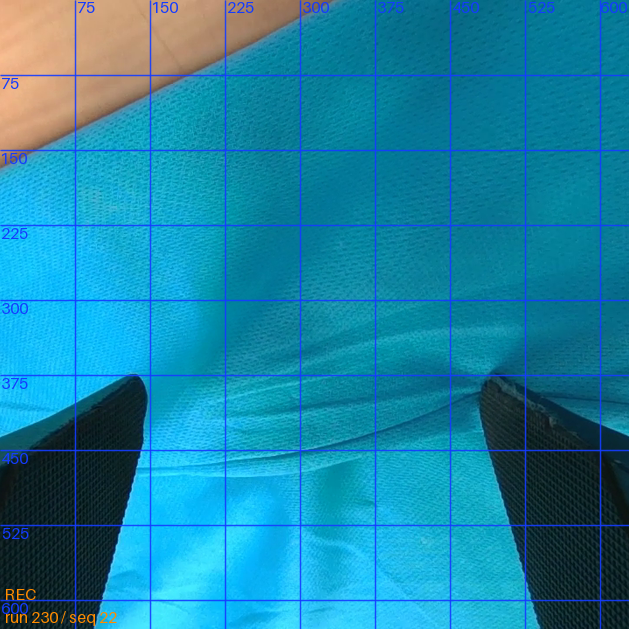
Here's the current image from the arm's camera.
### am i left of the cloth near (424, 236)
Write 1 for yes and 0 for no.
1

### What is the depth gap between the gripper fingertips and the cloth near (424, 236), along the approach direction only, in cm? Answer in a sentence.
Moving straight along its axis, the tool tip reaches the level of the cloth near (424, 236) after 1.5 cm.

